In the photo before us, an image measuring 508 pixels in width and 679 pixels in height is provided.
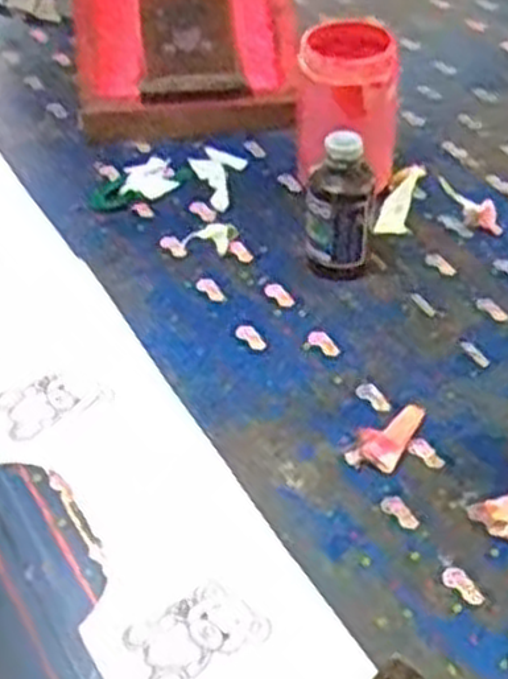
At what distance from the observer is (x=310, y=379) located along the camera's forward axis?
0.823m

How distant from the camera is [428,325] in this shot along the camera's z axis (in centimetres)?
88.4

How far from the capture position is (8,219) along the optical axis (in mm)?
1003

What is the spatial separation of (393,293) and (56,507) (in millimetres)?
369

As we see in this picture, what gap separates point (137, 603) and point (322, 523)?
14.6 cm

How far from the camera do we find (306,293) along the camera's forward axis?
2.976 ft

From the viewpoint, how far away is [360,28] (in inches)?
36.85

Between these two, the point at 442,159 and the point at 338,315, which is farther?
the point at 442,159

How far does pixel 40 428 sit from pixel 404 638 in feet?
1.097

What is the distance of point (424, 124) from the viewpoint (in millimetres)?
1105

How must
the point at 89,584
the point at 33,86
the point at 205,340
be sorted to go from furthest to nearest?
1. the point at 33,86
2. the point at 205,340
3. the point at 89,584

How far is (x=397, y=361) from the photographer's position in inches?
33.20

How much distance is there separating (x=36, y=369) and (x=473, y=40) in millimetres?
736

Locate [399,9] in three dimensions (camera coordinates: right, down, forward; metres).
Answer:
(0.185, -0.414, 1.313)

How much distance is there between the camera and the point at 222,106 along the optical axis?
109.5 centimetres

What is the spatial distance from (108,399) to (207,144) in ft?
1.241

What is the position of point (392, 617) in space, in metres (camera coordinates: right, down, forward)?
(0.093, 0.187, 0.651)

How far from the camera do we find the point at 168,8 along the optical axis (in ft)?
3.773

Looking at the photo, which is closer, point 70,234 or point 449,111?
point 70,234

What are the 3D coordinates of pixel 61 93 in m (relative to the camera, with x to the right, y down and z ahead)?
(-0.222, -0.282, 1.201)

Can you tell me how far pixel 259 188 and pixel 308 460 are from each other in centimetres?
36.2

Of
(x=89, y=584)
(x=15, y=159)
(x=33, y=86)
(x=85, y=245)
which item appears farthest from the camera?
(x=33, y=86)

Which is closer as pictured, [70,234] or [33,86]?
[70,234]
